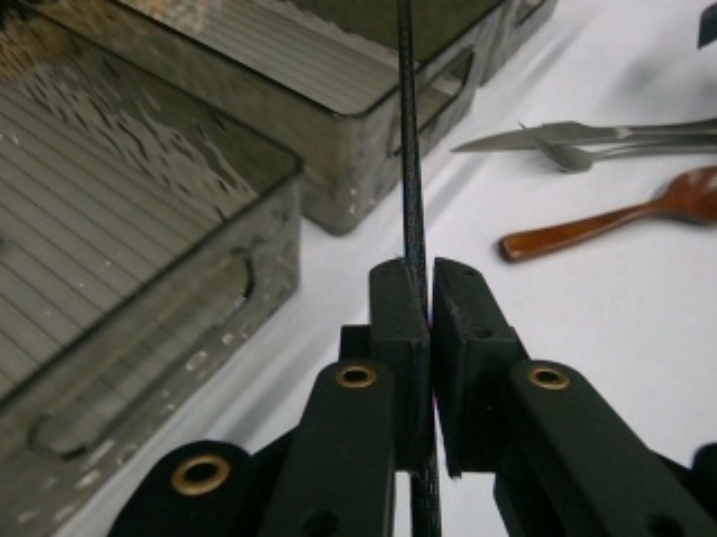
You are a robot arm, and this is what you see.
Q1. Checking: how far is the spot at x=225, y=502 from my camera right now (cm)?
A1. 5.2 centimeters.

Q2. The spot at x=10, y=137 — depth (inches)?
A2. 11.0 inches.

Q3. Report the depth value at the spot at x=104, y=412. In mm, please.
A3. 157 millimeters.

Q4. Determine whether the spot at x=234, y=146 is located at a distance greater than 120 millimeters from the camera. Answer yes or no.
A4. Yes.

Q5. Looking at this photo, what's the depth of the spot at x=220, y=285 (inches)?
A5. 6.9 inches.

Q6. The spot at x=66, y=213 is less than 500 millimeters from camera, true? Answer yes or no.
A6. Yes.

